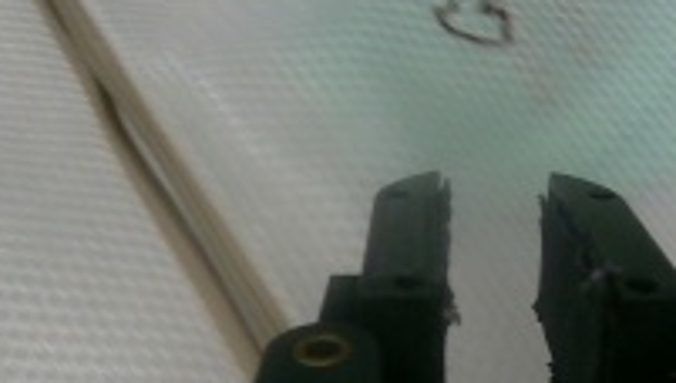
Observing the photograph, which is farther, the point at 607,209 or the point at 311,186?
the point at 311,186

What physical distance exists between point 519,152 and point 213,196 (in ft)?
0.260

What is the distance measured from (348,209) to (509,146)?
4.5 cm

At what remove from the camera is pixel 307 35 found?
0.209 m

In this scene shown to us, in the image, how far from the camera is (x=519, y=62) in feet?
0.640

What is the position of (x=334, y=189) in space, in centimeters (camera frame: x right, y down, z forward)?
(0.0, 0.0, 18.6)

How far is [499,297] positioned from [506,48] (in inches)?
2.76

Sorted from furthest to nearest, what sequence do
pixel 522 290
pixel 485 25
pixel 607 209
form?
pixel 485 25 > pixel 522 290 > pixel 607 209

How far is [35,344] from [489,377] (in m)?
0.106

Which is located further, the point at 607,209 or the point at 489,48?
the point at 489,48

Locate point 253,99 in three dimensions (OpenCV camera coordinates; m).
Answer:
(-0.022, -0.025, 0.203)

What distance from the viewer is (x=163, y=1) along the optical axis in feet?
0.746

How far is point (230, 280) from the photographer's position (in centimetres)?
18.0

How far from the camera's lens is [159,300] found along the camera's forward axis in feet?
0.596

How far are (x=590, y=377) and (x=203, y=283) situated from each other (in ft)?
0.402

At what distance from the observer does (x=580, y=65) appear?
194 mm

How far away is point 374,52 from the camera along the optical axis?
20.1cm

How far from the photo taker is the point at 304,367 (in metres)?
0.068

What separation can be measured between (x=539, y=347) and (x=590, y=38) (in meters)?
0.088

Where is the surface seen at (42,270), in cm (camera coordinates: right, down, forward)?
(-7.2, 2.0, 18.9)

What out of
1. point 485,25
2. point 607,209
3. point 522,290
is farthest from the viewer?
point 485,25

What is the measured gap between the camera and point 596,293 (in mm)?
75
